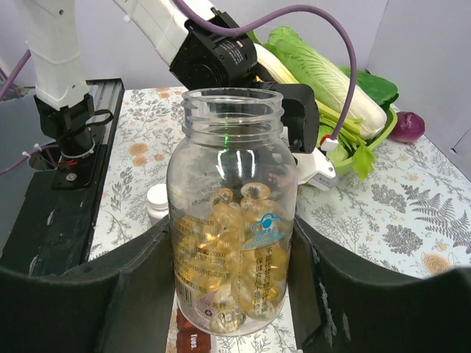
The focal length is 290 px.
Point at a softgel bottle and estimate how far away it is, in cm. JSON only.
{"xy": [232, 179], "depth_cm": 9.2}
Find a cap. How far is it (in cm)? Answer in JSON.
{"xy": [157, 200], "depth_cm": 40.1}
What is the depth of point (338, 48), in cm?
84.4
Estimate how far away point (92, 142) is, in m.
0.58
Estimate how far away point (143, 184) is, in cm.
53.7
